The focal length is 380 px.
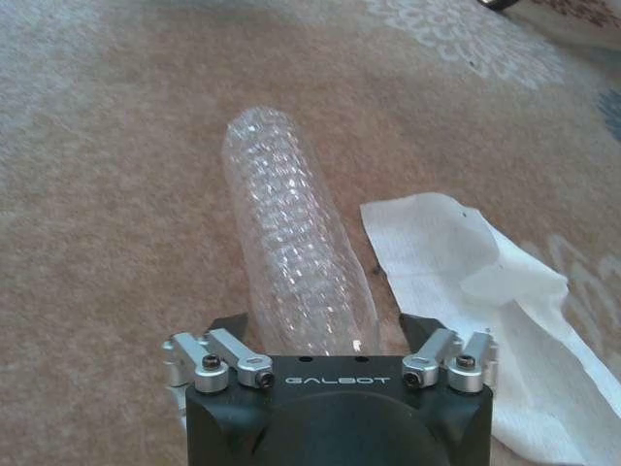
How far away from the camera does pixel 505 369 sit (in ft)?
0.80

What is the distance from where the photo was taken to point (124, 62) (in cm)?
34.2

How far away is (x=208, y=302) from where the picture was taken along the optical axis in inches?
8.94

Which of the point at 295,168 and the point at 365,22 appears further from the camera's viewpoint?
the point at 365,22

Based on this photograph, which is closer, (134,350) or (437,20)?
(134,350)

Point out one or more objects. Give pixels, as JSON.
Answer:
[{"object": "bottle", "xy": [297, 262]}]

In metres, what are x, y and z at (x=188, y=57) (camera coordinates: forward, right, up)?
(0.374, -0.116, 0.177)

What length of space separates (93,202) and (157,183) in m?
0.04

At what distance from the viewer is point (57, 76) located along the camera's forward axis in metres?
0.31

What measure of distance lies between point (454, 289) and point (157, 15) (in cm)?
40.8

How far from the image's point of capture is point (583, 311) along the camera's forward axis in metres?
0.32

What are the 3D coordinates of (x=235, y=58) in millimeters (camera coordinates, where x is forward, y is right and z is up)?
(397, -74, 186)

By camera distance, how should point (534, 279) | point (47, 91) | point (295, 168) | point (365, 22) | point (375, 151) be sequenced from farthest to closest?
point (365, 22), point (375, 151), point (47, 91), point (534, 279), point (295, 168)

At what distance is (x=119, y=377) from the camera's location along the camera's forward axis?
7.47 inches

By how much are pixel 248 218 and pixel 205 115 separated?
5.93 inches

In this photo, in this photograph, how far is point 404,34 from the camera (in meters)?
0.57

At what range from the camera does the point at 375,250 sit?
0.942ft

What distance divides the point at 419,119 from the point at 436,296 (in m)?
0.24
